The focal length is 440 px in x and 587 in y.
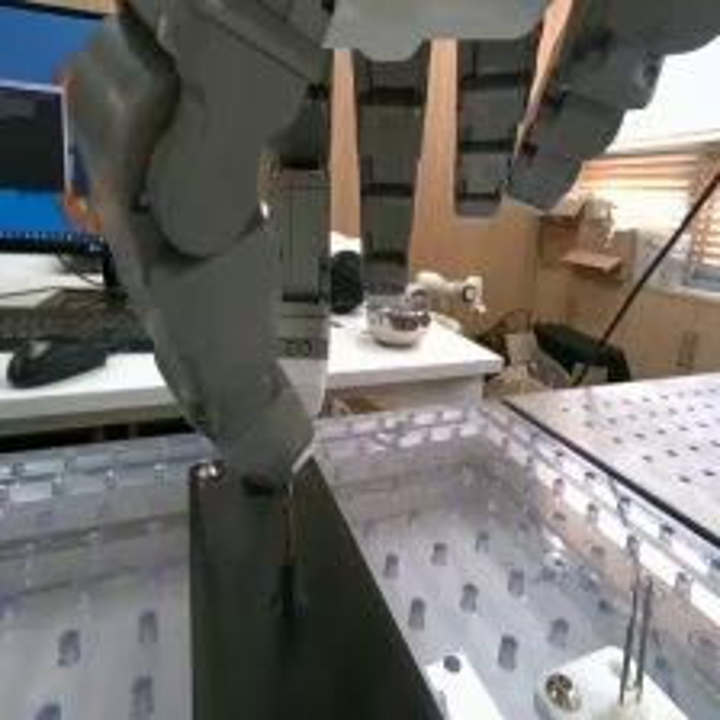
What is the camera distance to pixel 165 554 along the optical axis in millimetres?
194

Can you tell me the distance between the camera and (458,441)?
30.4 cm

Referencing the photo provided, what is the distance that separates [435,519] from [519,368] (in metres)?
2.393

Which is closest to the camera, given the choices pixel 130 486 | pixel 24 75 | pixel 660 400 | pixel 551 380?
pixel 130 486

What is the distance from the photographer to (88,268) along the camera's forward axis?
1.177 meters

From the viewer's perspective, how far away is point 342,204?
2.503m

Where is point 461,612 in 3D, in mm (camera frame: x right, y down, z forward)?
(38, 77, 175)

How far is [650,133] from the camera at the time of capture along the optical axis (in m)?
2.593

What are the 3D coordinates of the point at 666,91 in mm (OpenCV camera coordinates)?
(1751, -1166, 2532)

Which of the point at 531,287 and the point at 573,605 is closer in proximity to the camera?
the point at 573,605

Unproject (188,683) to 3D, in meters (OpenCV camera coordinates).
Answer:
(-0.058, 0.080, 0.143)

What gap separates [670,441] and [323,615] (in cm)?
29.5

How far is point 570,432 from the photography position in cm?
32.8

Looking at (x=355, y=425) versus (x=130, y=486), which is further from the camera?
(x=355, y=425)

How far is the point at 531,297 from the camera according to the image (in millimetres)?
3373

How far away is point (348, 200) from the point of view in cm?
251.1

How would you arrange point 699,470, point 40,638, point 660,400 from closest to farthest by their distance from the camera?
point 40,638 < point 699,470 < point 660,400

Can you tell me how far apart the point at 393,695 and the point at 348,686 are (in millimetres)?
14

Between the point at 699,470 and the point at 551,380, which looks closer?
the point at 699,470

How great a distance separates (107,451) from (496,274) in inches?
126.63

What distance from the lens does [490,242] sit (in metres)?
3.160

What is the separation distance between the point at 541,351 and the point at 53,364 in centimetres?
244.6

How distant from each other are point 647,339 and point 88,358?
2708 millimetres
